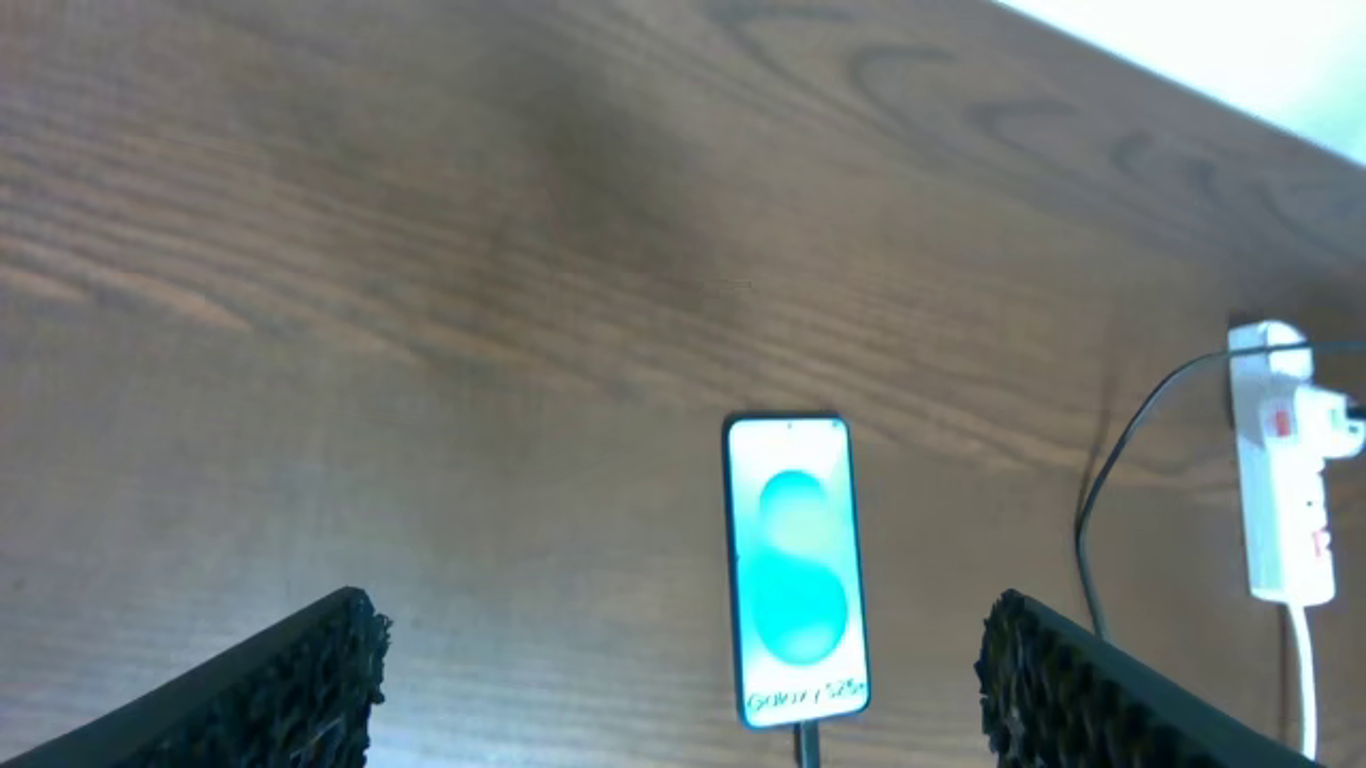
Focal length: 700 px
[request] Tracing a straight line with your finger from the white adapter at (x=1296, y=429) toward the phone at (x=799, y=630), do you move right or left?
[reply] left
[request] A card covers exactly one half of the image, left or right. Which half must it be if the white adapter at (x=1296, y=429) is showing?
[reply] left
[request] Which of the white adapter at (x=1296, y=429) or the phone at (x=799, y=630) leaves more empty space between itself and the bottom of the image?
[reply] the white adapter
